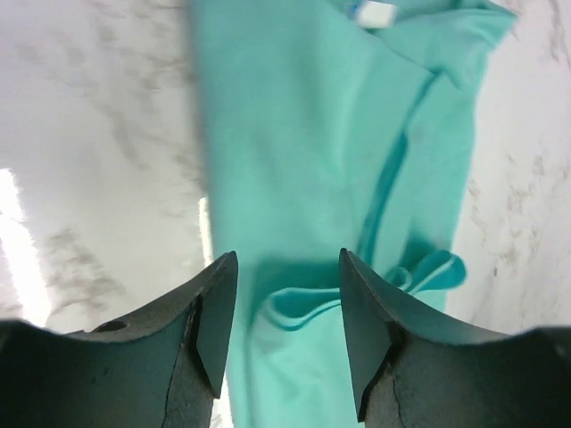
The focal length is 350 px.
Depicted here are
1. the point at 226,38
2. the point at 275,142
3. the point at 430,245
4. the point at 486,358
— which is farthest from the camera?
the point at 430,245

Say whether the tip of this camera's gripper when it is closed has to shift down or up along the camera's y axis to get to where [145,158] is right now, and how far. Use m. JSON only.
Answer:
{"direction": "up", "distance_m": 0.048}

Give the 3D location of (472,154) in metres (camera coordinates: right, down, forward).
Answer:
(0.159, -0.053, 0.303)

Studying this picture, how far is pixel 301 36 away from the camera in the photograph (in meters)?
0.198

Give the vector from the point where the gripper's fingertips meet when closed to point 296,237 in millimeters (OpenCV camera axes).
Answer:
(6, -3, 89)

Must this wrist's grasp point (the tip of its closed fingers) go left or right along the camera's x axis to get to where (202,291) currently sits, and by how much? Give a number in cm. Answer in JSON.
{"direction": "left", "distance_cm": 2.3}

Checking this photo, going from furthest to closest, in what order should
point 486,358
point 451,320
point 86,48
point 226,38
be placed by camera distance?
point 226,38 > point 86,48 > point 451,320 > point 486,358

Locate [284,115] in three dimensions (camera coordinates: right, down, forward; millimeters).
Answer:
(-4, -60, 208)

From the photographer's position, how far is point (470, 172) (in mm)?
310

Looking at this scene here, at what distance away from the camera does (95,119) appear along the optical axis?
0.163 m

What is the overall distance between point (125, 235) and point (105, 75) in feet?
0.263

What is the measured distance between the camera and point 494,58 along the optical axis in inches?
11.03

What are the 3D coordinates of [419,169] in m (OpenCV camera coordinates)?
(0.099, -0.035, 0.265)

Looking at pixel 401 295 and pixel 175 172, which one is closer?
pixel 401 295

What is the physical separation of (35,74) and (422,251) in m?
0.281

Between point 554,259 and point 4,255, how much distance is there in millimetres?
557

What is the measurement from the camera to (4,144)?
5.91 inches

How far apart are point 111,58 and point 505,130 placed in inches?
12.59

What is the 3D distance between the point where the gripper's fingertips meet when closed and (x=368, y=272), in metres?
0.043

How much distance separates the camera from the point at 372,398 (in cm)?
8.9

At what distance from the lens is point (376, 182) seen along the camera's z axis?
248mm

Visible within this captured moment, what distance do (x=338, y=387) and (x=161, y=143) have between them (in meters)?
0.231

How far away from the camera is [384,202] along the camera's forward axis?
0.254 meters

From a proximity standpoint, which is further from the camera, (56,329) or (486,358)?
(56,329)

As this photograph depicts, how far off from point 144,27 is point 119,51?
0.017 metres

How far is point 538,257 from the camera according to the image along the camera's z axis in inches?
16.68
